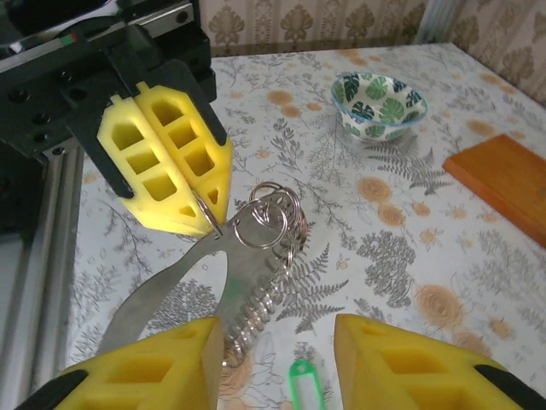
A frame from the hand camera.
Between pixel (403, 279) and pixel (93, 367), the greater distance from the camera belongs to pixel (403, 279).
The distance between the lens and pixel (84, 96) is 129 millimetres.
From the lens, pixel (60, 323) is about 270 millimetres away.
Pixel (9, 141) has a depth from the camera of 134 millimetres.
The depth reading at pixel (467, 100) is 548 millimetres.
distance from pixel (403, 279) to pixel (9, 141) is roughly 308 millimetres
